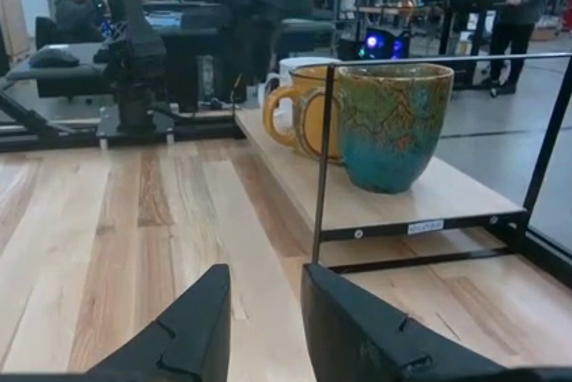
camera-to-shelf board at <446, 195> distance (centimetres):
43.3
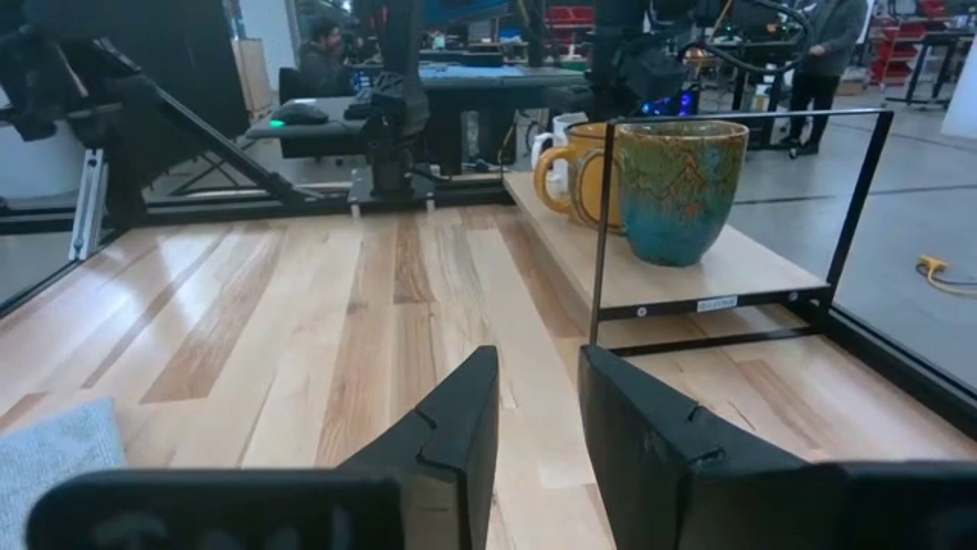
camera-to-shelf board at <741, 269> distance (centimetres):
43.1
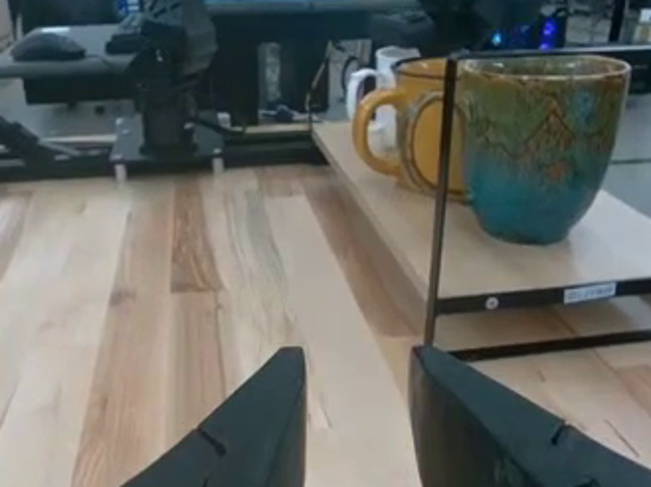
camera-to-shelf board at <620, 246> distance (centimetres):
43.4
